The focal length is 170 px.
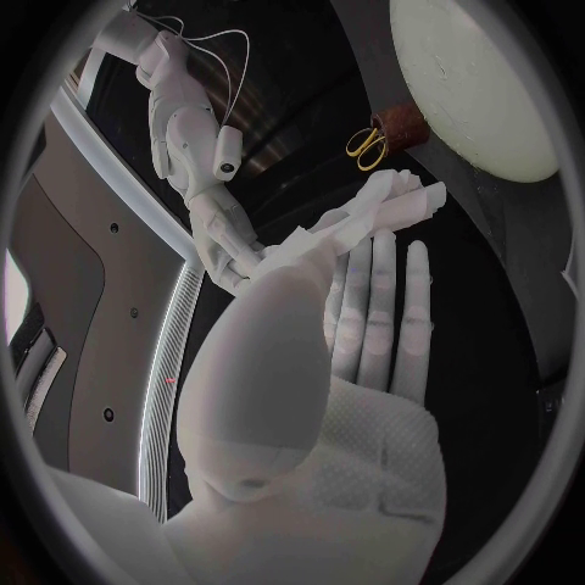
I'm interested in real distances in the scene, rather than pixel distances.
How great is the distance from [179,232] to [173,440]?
1.383 metres

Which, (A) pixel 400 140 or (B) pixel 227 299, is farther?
(B) pixel 227 299

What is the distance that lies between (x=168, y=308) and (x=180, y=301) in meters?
0.124

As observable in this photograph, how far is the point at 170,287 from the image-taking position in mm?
1160

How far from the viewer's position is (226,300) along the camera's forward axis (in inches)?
41.44

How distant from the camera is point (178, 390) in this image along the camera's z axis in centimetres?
99.3

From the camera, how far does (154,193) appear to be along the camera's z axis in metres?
1.052

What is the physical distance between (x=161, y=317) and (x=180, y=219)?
2.434 feet

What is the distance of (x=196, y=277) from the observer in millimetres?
1384

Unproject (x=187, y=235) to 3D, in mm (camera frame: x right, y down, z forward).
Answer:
(-1005, -440, 1331)

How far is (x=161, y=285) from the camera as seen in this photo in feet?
3.593

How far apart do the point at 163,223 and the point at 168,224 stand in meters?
0.047

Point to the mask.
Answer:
(371, 218)

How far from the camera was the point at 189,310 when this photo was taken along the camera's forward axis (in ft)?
4.156

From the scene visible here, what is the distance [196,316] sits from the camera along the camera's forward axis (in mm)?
1245

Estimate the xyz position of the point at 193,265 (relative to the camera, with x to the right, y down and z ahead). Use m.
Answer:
(-0.939, -0.218, 1.366)

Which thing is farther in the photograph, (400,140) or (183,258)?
(183,258)
